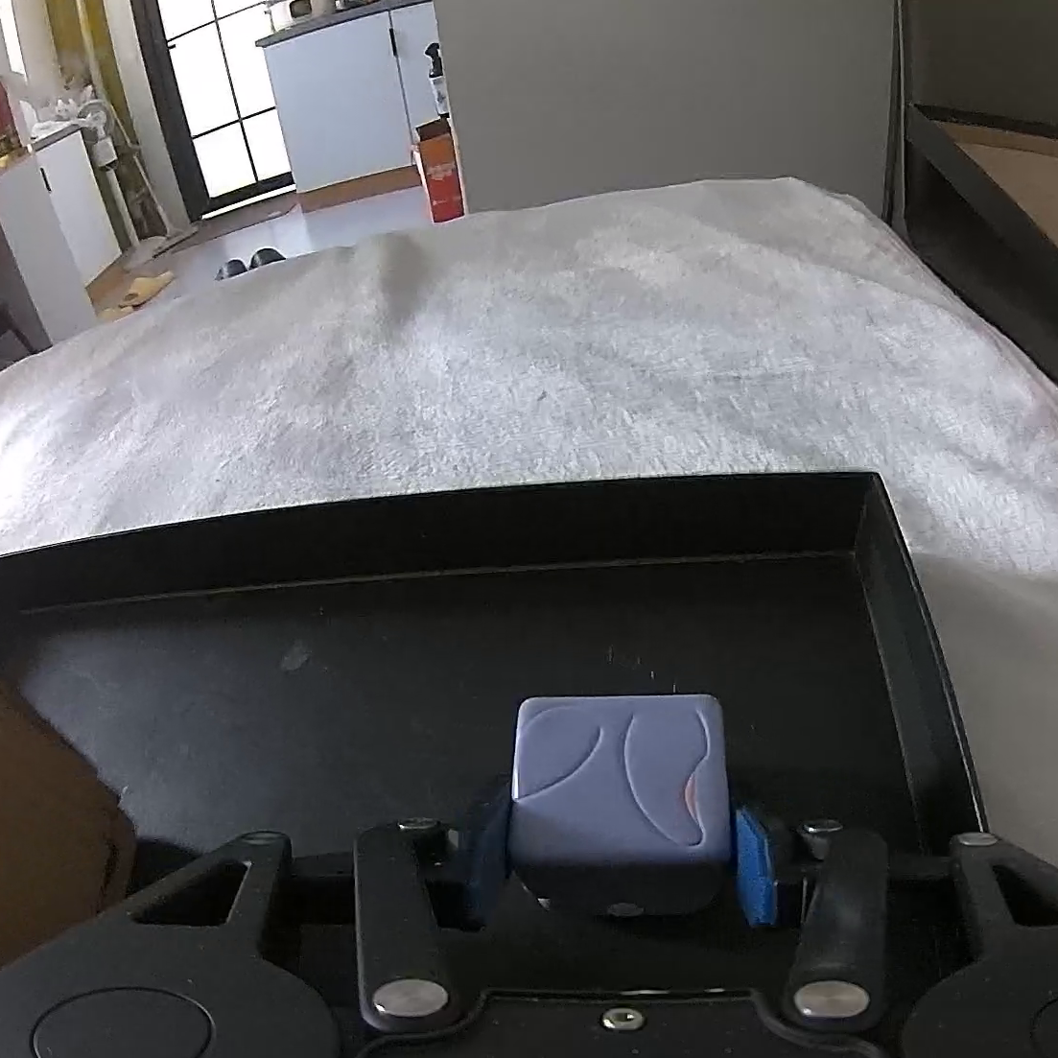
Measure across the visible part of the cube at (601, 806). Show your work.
Physical span ≈ 3.6 cm
Edges: (512, 808), (729, 804)
Apparent span = √((729 − 512)² + (808 − 804)²) = 217 px
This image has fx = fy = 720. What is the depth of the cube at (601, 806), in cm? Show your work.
Distance from the camera = focal length × physical span / apparent span = 720 × 3.6 / 217 = 11.9 cm
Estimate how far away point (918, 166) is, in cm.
45.7
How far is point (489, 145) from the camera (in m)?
1.106
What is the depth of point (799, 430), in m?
0.262
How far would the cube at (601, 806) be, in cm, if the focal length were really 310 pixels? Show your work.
Distance from the camera = focal length × physical span / apparent span = 310 × 3.6 / 217 = 5.1 cm
